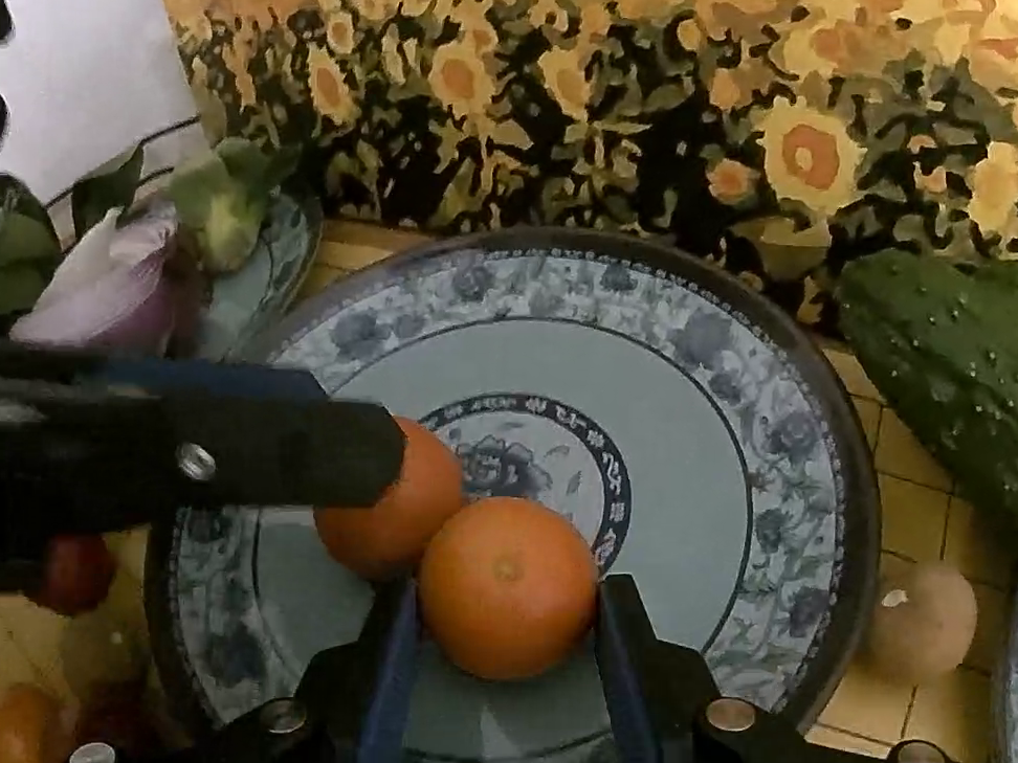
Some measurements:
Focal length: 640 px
(1) Relative to the sunflower painting at (786, 2), is steering to the right a move toward or away from it?
Solution: toward
(2) Suppose the sunflower painting at (786, 2) and a cup placed at the exact middle of the image trade positions. Which way does the cup travel, right or left?
Solution: right
(3) Which of the sunflower painting at (786, 2) or the orange at (507, 583) leaves more empty space between itself and the top of the image?
Solution: the orange
